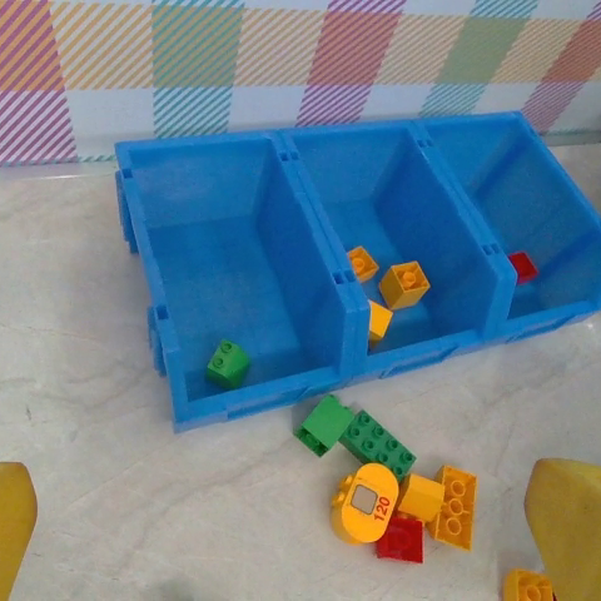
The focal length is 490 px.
Q: If this photo were rotated 180 degrees, which would then sit nearer the top edge, the green brick at column 329, row 418 or the red lego at column 400, row 544?
1: the red lego
2: the green brick
A: 1: the red lego
Q: To move the red lego at column 400, row 544 away from the middle of the image, do I slide it right or left?
1: left
2: right
A: 2: right
